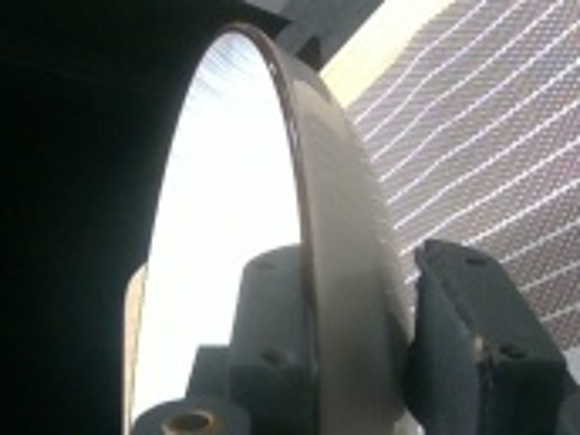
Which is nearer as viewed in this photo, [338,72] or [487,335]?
[487,335]

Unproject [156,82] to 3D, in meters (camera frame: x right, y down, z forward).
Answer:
(-0.279, -0.282, 1.557)

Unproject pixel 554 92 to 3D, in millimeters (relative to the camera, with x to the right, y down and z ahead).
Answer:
(91, -43, 253)

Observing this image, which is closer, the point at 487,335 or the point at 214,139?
the point at 487,335

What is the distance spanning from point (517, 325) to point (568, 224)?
0.171 metres

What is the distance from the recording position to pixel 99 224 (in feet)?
4.958

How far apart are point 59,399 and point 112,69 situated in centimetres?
66.9

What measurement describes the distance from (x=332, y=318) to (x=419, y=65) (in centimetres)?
25.0

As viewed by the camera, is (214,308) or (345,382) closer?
(345,382)

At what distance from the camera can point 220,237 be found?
218 mm

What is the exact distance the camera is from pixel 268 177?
0.658 feet

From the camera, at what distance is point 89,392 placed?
1.436 meters

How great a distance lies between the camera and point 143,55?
60.64 inches

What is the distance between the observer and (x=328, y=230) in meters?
0.098

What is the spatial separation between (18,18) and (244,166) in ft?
4.473

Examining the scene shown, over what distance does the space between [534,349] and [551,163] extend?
186 mm

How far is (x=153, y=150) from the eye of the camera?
61.99 inches

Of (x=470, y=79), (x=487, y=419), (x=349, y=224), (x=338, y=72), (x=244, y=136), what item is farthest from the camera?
(x=338, y=72)

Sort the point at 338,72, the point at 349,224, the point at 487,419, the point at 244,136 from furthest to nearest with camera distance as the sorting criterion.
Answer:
the point at 338,72, the point at 244,136, the point at 349,224, the point at 487,419

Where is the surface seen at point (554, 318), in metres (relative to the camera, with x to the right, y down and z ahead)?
(0.086, 0.033, 0.236)

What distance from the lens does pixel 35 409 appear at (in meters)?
1.372

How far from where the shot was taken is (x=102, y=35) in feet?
4.901

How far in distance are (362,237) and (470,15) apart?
21.9 centimetres
